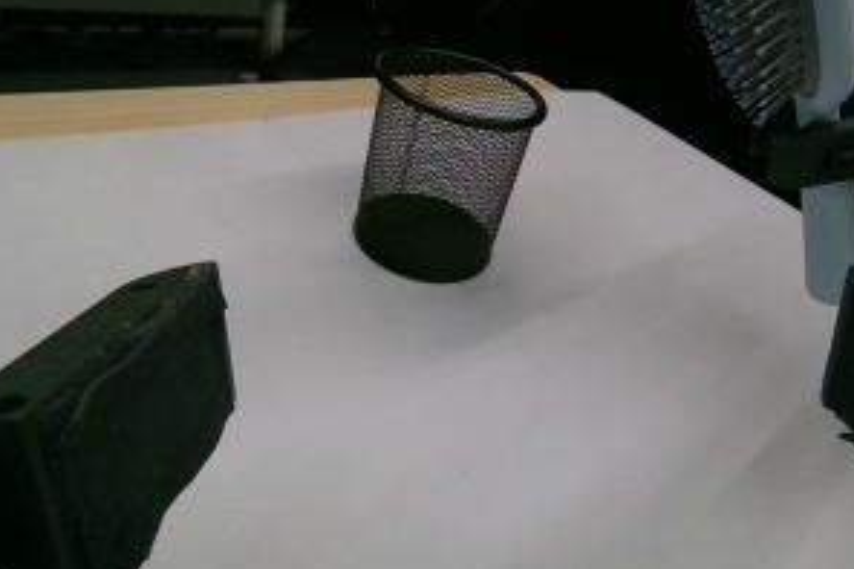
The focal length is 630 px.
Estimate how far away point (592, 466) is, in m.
0.27
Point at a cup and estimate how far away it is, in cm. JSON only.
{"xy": [460, 116], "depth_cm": 28.3}
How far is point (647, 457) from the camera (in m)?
0.29
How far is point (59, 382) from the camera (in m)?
0.06
